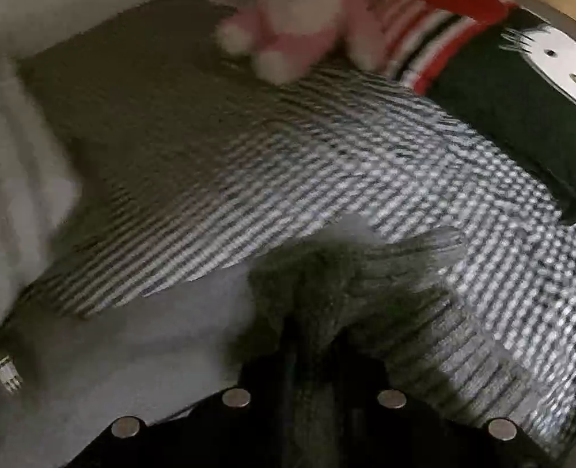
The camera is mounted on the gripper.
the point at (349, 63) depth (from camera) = 22.4 inches
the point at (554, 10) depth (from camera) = 19.7 inches
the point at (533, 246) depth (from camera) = 14.0 inches
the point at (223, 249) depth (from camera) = 14.4 inches
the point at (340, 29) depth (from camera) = 20.9 inches
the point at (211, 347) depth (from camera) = 11.8 inches
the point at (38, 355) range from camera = 11.0 inches
